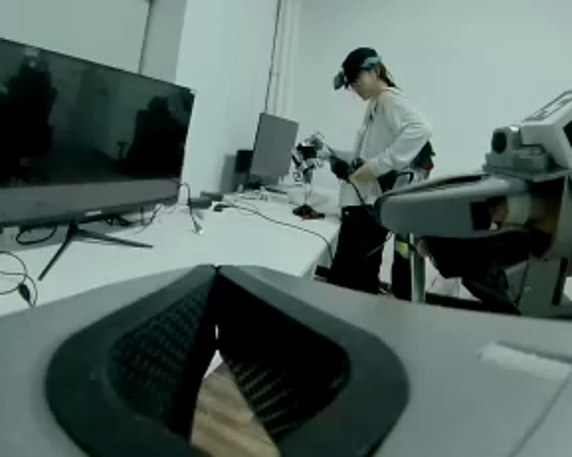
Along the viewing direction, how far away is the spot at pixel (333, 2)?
77.5 in

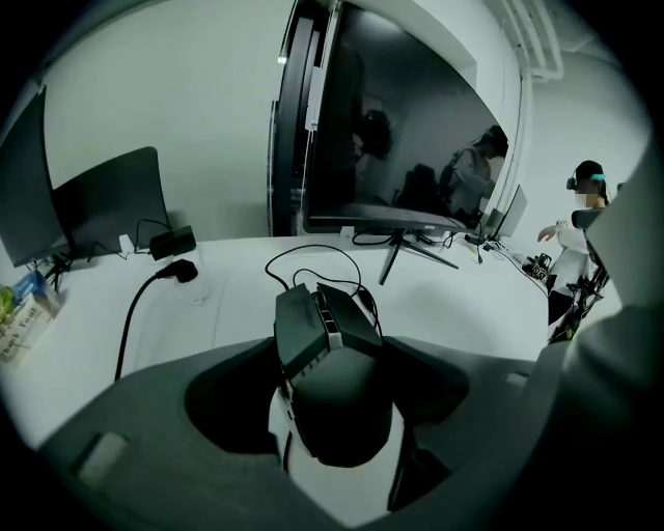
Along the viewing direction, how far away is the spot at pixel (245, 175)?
17.9 in

